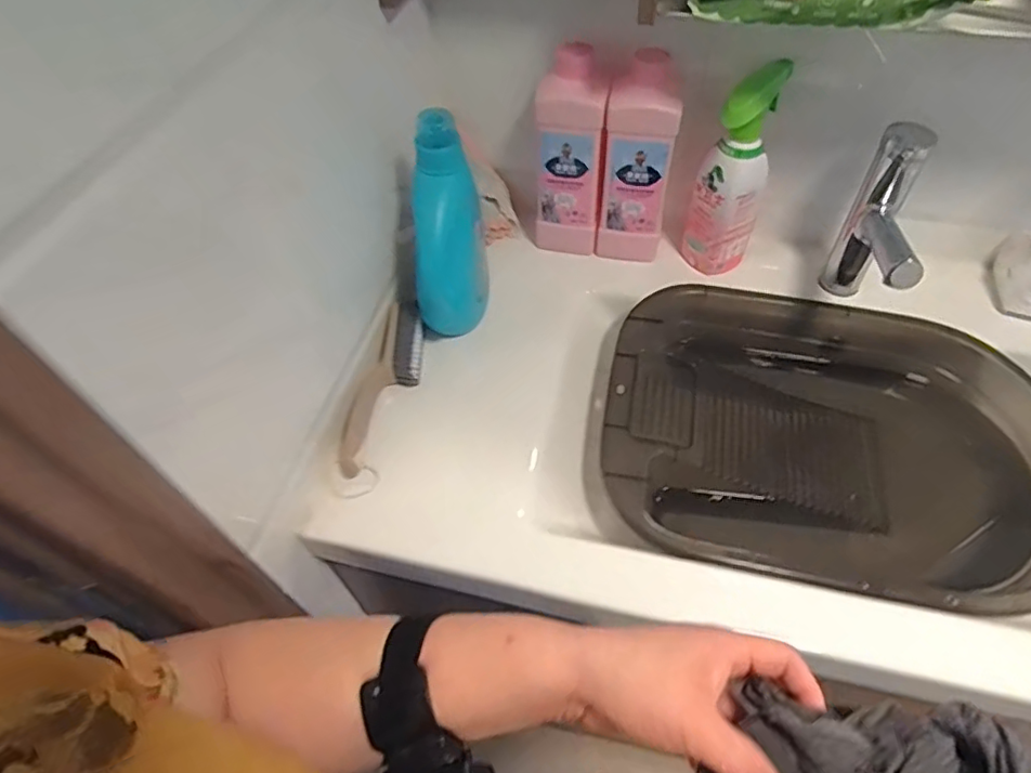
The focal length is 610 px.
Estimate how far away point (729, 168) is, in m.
0.645
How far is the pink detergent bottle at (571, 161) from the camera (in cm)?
70.2
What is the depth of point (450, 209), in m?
0.598
